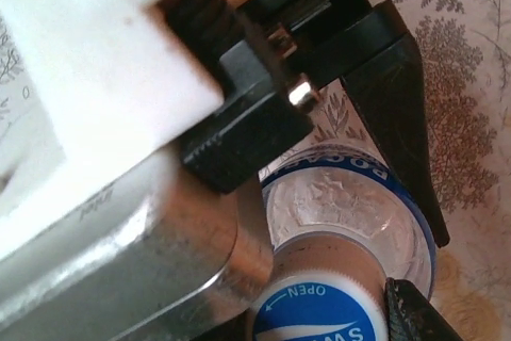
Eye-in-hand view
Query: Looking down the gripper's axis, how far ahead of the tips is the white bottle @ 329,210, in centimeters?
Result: 3.2 centimeters
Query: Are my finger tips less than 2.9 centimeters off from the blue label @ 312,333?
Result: yes
